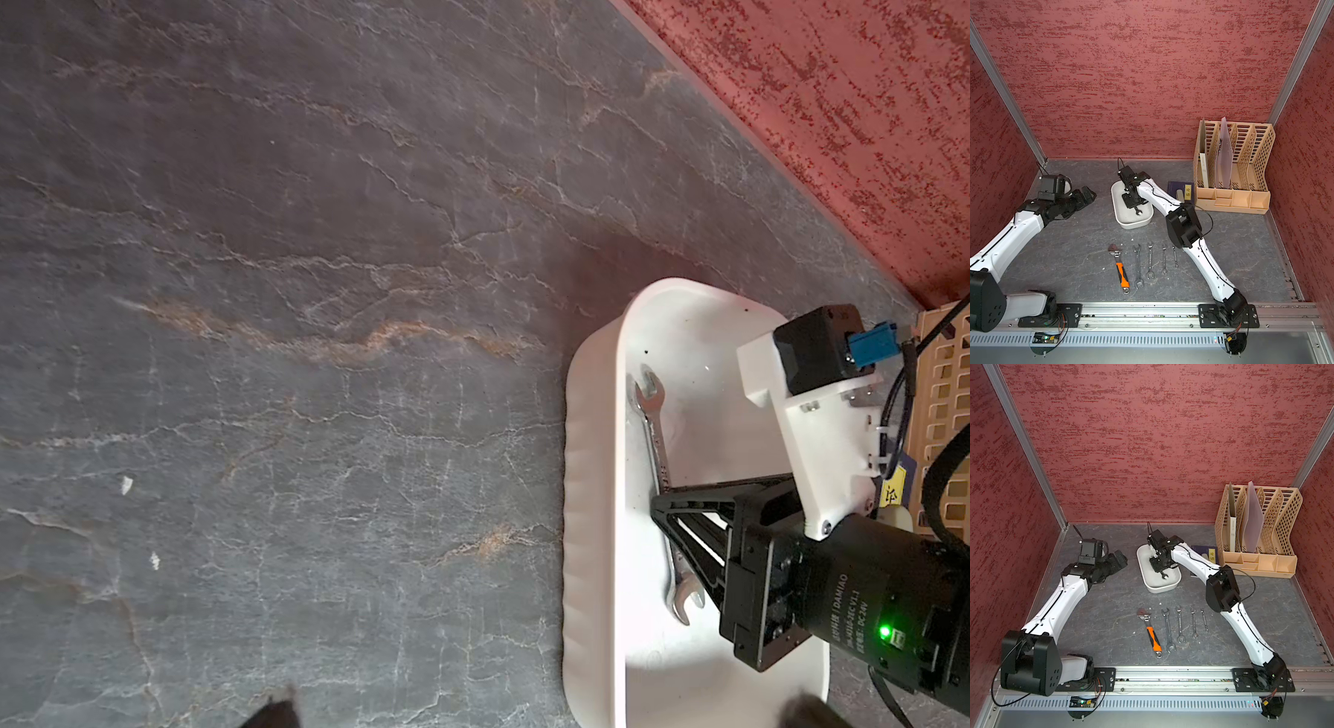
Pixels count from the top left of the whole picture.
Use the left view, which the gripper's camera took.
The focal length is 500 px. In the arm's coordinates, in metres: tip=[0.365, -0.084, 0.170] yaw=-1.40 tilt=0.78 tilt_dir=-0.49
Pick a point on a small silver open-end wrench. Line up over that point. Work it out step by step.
Small silver open-end wrench: pixel (655, 438)
Spot straight below the gripper: (356, 595)
Error right in the image ~ 0.181 m
Error up in the image ~ 0.080 m
Image right, in the arm's axes = (cos(yaw), sin(yaw)) = (cos(-1.40), sin(-1.40)) = (0.170, -0.985)
Image up, in the arm's axes = (-sin(yaw), cos(yaw)) = (0.985, 0.170)
Move = error right * image right + error up * image up = 0.181 * (0.170, -0.985) + 0.080 * (0.985, 0.170) = (0.110, -0.165) m
New position = tip + move = (0.365, -0.084) + (0.110, -0.165) = (0.475, -0.249) m
Length of the move = sqrt(0.110**2 + (-0.165)**2) = 0.198 m
Lined up before the move (within 0.02 m)? 0.198 >= 0.02, so no
